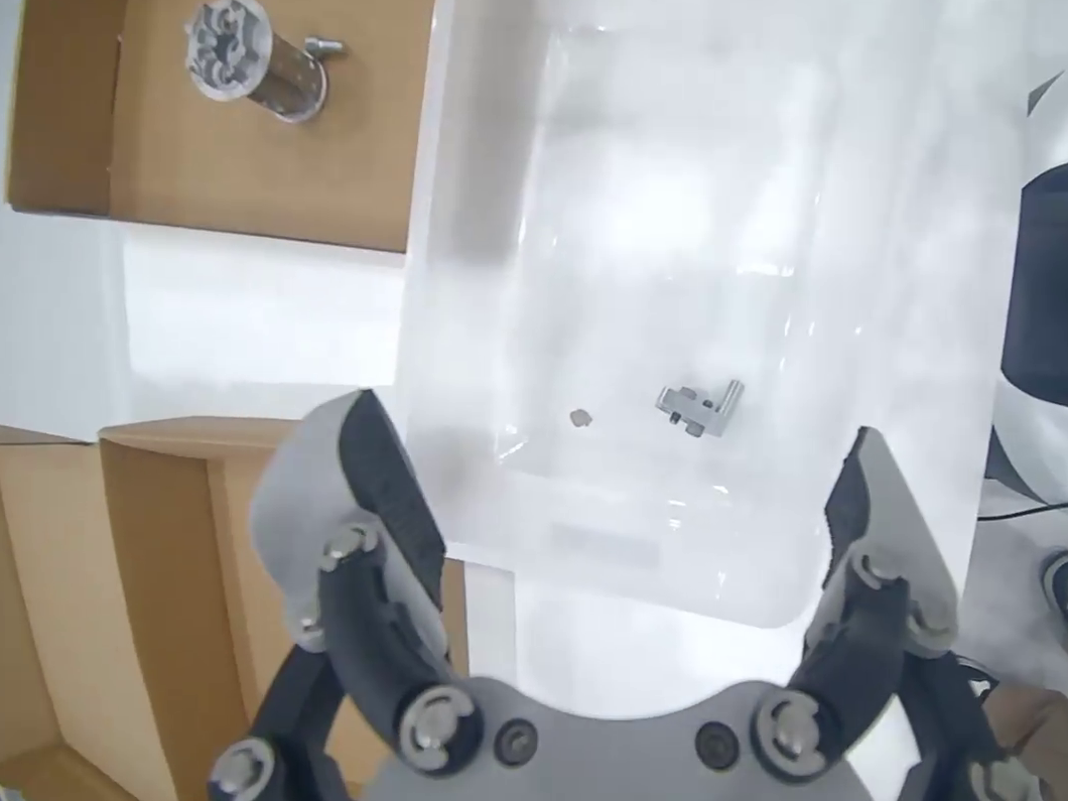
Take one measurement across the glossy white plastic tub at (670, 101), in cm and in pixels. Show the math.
Physical span ~ 24.3 cm
Edges: (416, 172), (880, 268)
Span in the image = sqrt((880 - 416)**2 + (268 - 172)**2) = 474 px
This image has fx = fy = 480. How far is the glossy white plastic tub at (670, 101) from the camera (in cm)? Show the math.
Depth = focal length * physical span / span in the image = 480 * 24.3 / 474 = 24.6 cm
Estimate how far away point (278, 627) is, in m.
0.349
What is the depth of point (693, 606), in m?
0.282
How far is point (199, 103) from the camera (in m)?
0.304
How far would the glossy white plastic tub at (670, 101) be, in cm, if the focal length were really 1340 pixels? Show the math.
Depth = focal length * physical span / span in the image = 1340 * 24.3 / 474 = 68.7 cm
